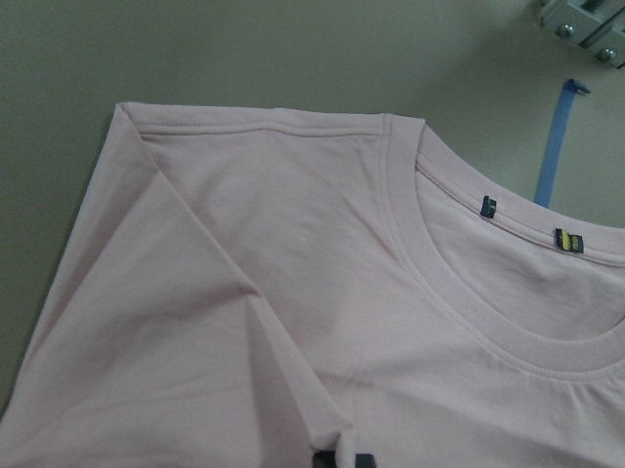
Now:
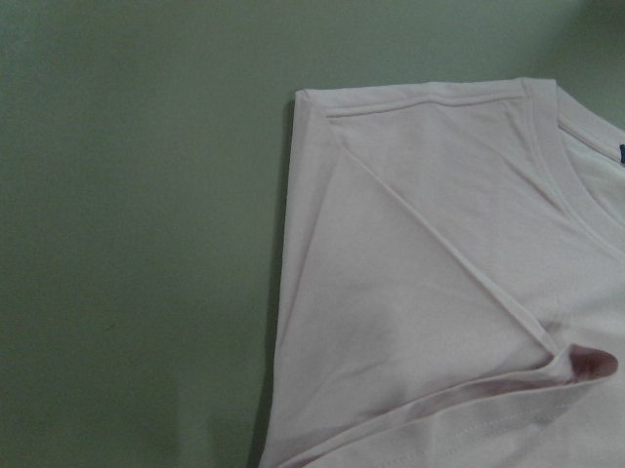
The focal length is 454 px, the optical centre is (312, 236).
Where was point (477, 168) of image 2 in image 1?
[307, 204]
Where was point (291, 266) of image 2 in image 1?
[59, 287]
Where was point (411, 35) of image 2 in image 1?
[270, 58]
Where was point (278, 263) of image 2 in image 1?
[48, 282]
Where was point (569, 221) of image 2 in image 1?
[402, 272]
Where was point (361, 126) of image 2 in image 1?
[184, 146]
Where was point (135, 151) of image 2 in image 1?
out of view
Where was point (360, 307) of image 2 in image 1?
[127, 339]
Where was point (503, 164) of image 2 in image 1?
[339, 203]
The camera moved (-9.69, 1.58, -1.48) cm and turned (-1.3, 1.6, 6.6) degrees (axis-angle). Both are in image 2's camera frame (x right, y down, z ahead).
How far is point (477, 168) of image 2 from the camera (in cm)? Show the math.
In image 1: (307, 204)
Lens distortion: small
Corrected for the turn = (307, 204) rotated by (1.3, -1.6, -6.6) degrees = (290, 195)
Shift in x = 290 - 477 = -187 px
Pixels from centre = 290 - 312 = -22 px
Depth = (focal length * move right - pixels from centre * move ahead) / shift = (454 * (-9.69) - (-22) * (-1.48)) / (-187) = (-4399.26 - 32.56) / (-187) = -4431.82 / (-187) = 23.7 cm
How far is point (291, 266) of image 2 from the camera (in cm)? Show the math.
In image 1: (59, 287)
Lens distortion: small
Corrected for the turn = (59, 287) rotated by (1.3, -1.6, -6.6) degrees = (50, 307)
Shift in x = 50 - 291 = -241 px
Pixels from centre = 50 - 312 = -262 px
Depth = (focal length * move right - pixels from centre * move ahead) / shift = (454 * (-9.69) - (-262) * (-1.48)) / (-241) = (-4399.26 - 387.76) / (-241) = -4787.02 / (-241) = 19.9 cm
